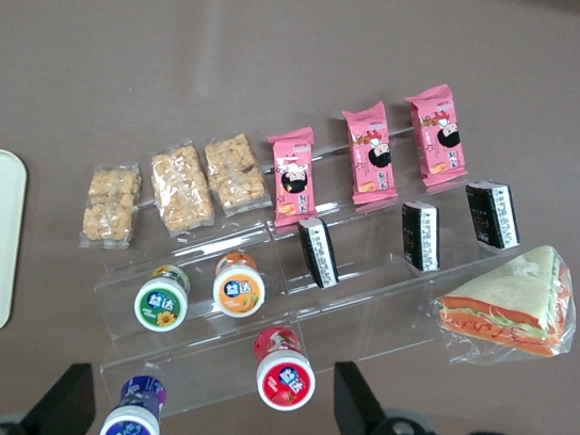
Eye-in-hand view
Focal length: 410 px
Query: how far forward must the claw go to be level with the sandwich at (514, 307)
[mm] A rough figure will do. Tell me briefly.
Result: Roughly 234mm ahead of the tips.
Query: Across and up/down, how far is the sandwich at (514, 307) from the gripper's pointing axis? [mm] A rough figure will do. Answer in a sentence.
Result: Go 270mm to the right and 56mm down.
